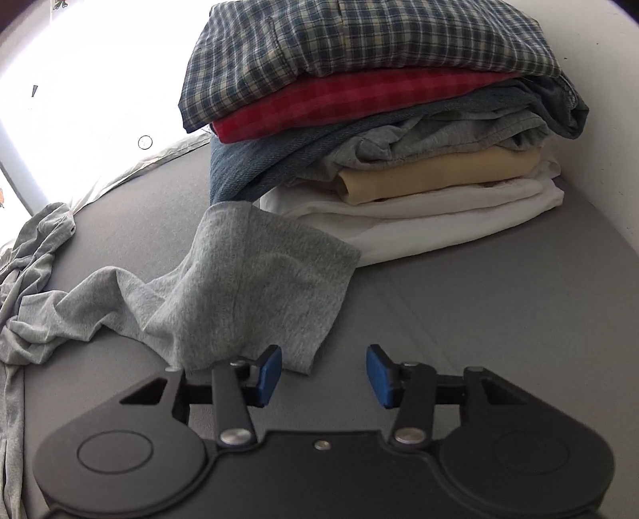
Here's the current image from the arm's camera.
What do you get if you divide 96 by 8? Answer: 12
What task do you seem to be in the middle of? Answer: Folding and stacking clothes
Work out how far the spot at pixel (271, 288) is from the camera's viewpoint. Round it. Answer: approx. 18 centimeters
For this image, determine the depth of the dark grey bench at pixel (459, 303). Round it. Answer: approx. 18 centimeters
Taking depth into account, what's the distance between the spot at pixel (271, 288) and the dark grey bench at pixel (459, 303)? Round it. Answer: approx. 12 centimeters
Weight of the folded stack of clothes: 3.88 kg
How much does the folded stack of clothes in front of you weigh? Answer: The folded stack of clothes weighs 3.88 kg.
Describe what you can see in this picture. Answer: A black gripper with blue-tipped fingers faces a stack of folded clothes on a grey surface, with a loose grey garment lying in front and to the left.
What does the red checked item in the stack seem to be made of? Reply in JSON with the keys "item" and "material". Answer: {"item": "red checked item", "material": "woven fabric"}
